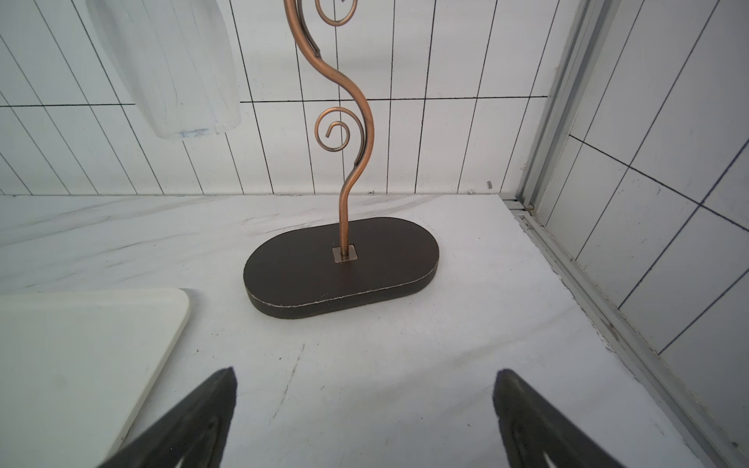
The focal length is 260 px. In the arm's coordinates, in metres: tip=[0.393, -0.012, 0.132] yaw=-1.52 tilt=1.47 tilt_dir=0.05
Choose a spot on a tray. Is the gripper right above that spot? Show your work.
Tray: at (80, 344)
Where the gripper would land: below the image
Gap right in the image ~ -0.258 m
Gap up in the image ~ 0.094 m
Image right, in the arm's axes = (cos(yaw), sin(yaw)) = (cos(-1.52), sin(-1.52)) = (0.051, -0.999)
Image up, in the arm's axes = (-sin(yaw), cos(yaw)) = (0.999, 0.051)
Move = gap right * image right + gap up * image up = -0.258 * (0.051, -0.999) + 0.094 * (0.999, 0.051) = (0.081, 0.263) m
Goal = tip + move = (0.393, -0.012) + (0.081, 0.263) = (0.474, 0.251) m
Length of the move = sqrt(0.081**2 + 0.263**2) = 0.275 m
Lined up (within 0.02 m)? 0.275 >= 0.02, so no
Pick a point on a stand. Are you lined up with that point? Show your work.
Stand: at (341, 272)
Where the gripper would land: below the image
Gap right in the image ~ -0.027 m
Gap up in the image ~ 0.162 m
Image right, in the arm's axes = (cos(yaw), sin(yaw)) = (cos(-1.52), sin(-1.52)) = (0.051, -0.999)
Image up, in the arm's axes = (-sin(yaw), cos(yaw)) = (0.999, 0.051)
Move = gap right * image right + gap up * image up = -0.027 * (0.051, -0.999) + 0.162 * (0.999, 0.051) = (0.160, 0.035) m
Goal = tip + move = (0.393, -0.012) + (0.160, 0.035) = (0.553, 0.023) m
Length of the move = sqrt(0.160**2 + 0.035**2) = 0.164 m
Lined up (within 0.02 m)? 0.164 >= 0.02, so no
